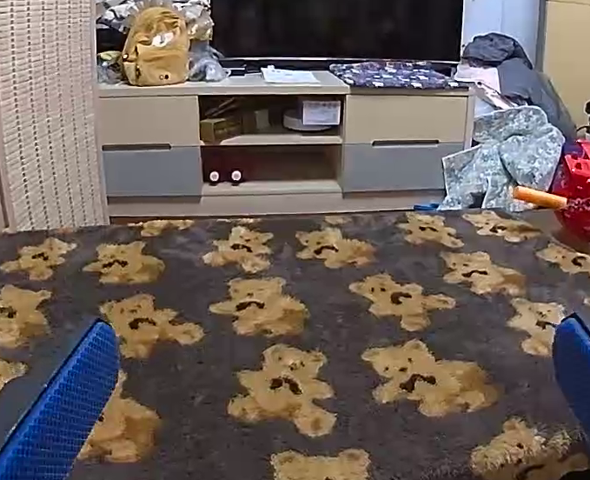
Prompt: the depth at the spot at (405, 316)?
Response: It's about 61.9 cm away.

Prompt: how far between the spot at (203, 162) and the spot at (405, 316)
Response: About 144.9 cm apart.

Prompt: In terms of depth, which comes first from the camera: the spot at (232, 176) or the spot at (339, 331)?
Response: Closer: the spot at (339, 331)

